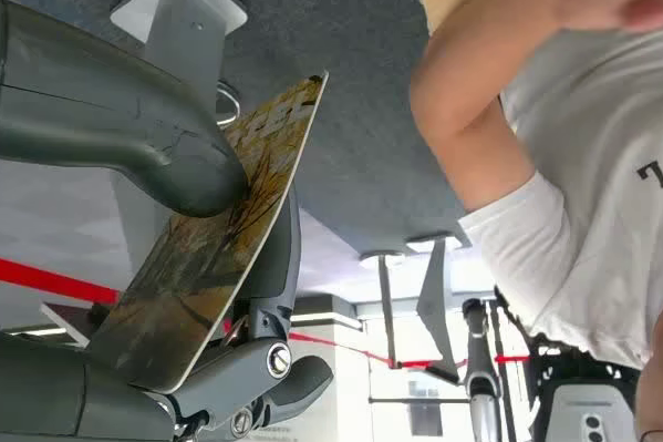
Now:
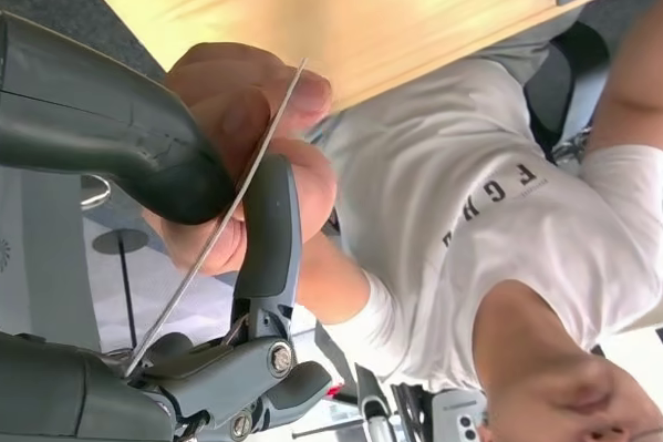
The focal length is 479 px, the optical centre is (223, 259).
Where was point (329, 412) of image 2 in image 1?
[407, 387]
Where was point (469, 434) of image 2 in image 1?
[595, 437]
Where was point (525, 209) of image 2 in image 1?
out of view
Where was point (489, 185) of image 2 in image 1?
out of view
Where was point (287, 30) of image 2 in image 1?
out of view
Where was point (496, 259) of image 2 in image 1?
out of view
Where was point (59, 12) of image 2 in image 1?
out of view
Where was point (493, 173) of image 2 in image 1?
out of view
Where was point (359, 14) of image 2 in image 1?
out of view
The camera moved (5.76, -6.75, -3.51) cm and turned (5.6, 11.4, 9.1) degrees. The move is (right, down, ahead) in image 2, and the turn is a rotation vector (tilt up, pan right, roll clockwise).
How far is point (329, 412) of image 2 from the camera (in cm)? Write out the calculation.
Same point in image 1: (407, 387)
Lens distortion: small
With the camera's turn undone = (407, 387) rotated by (-5.6, -11.4, -9.1) degrees = (329, 407)
Shift in y = 407 - 412 = -5 px, too small to triangulate
Depth ~ 465.7 cm
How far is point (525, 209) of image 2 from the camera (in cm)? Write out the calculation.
Same point in image 1: out of view, so can't triangulate
Depth ~ 66.5 cm
